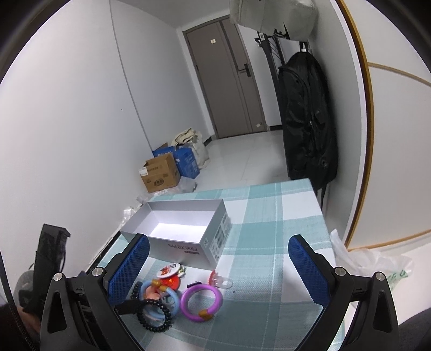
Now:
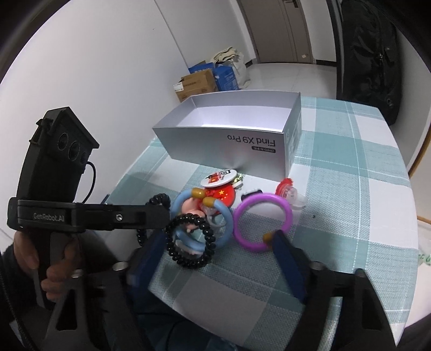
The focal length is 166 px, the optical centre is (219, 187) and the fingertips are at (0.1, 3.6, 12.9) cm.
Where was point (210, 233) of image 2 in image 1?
[167, 311]
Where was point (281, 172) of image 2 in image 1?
[208, 264]
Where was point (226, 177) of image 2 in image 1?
[172, 270]
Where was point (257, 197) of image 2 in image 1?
[194, 287]
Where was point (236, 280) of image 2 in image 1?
[183, 336]
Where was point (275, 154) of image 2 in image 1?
[199, 255]
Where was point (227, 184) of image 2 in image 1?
[174, 275]
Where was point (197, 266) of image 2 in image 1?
[159, 331]
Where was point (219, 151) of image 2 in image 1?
[166, 251]
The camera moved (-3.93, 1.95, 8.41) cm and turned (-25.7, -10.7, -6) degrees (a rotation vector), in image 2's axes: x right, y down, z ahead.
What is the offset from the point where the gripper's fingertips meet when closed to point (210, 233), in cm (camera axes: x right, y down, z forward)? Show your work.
Same point in image 1: (167, 311)
Lens distortion: too large to triangulate
Estimated depth ≈ 12.8 cm
Right of the camera ≈ -0.8 cm
Down from the camera ≈ 3.7 cm
Offset = (right, down, depth) - fingertips = (-0.8, 3.7, 12.8) - (0.1, 3.6, 12.9) = (-0.9, 0.1, -0.1) cm
Is that point where the fingertips would close? yes
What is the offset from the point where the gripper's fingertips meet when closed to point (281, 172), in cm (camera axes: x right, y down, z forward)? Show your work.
Same point in image 1: (208, 264)
Lens distortion: too large to triangulate
Estimated depth ≈ 15.5 cm
Right of the camera ≈ 6.0 cm
Down from the camera ≈ -1.5 cm
Offset = (right, down, depth) - fingertips = (6.0, -1.5, 15.5) - (0.1, 3.6, 12.9) = (5.9, -5.1, 2.6) cm
Is that point where the fingertips would close? no
